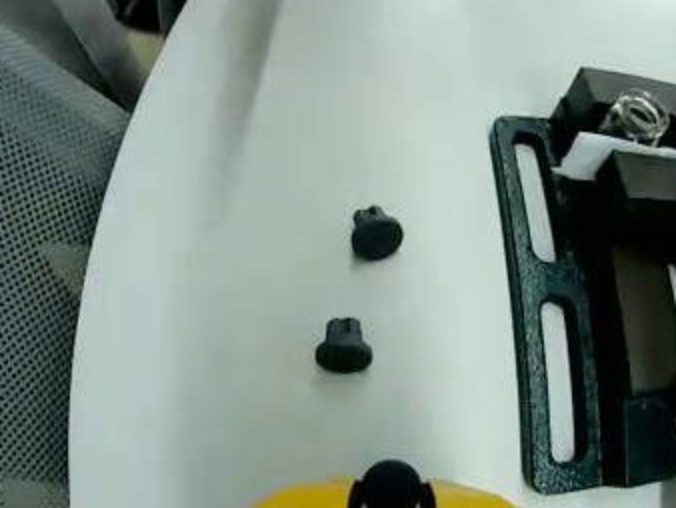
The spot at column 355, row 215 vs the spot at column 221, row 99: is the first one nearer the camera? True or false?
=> True
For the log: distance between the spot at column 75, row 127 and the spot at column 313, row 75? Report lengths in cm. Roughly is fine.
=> 13
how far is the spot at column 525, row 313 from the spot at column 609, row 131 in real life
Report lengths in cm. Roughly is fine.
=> 7
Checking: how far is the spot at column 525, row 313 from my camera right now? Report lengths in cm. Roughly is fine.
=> 14
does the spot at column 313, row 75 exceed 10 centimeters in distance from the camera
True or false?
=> True
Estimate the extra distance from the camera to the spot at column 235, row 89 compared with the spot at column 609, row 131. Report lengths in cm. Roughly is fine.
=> 8
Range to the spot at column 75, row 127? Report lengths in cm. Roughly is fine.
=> 19
